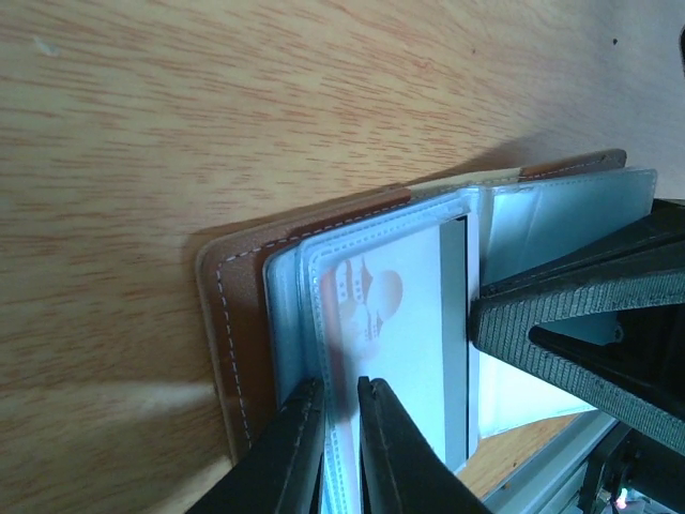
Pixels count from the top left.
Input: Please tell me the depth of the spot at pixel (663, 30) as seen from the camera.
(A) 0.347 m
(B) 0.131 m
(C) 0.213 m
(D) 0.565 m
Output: (C)
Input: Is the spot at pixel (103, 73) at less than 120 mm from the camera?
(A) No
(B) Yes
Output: (B)
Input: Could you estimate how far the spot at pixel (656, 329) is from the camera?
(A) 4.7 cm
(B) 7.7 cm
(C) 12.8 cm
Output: (C)
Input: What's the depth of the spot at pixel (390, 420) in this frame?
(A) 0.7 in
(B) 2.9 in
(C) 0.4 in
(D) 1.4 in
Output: (B)
